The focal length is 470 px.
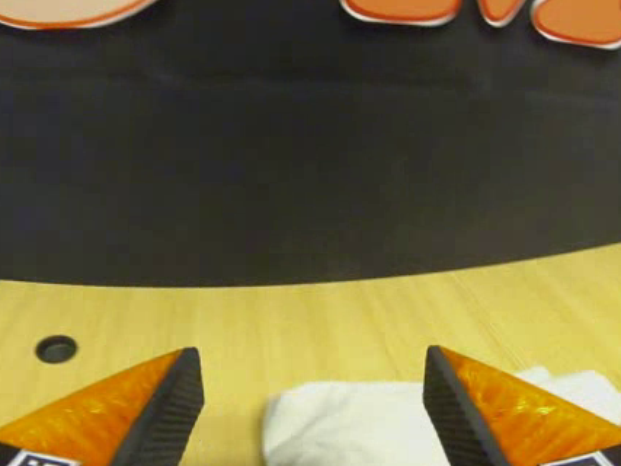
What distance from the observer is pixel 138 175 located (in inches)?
12.20

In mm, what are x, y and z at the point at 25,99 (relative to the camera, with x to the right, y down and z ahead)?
(-191, -92, 255)

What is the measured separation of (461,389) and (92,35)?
27.3 cm

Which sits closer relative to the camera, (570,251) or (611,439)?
(611,439)

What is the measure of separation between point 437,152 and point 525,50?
106mm

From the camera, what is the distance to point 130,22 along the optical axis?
0.230 metres

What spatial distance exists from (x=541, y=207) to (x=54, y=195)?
0.410m

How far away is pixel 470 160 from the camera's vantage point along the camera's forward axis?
0.336 m

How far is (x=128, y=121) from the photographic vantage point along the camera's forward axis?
278mm

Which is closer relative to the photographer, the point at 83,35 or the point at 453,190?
the point at 83,35

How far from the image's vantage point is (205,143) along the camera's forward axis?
0.975 ft

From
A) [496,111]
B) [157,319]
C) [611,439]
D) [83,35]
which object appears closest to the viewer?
[611,439]

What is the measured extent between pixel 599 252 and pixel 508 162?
21.4 centimetres

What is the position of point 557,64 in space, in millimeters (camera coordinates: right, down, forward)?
(180, -131, 281)

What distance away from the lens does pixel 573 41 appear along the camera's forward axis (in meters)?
0.265

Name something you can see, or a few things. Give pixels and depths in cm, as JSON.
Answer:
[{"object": "wooden table", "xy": [316, 322], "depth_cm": 39.7}, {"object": "black cloth wall", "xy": [287, 136], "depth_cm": 30.0}]

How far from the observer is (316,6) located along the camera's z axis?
0.775ft

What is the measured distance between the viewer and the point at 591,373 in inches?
12.42
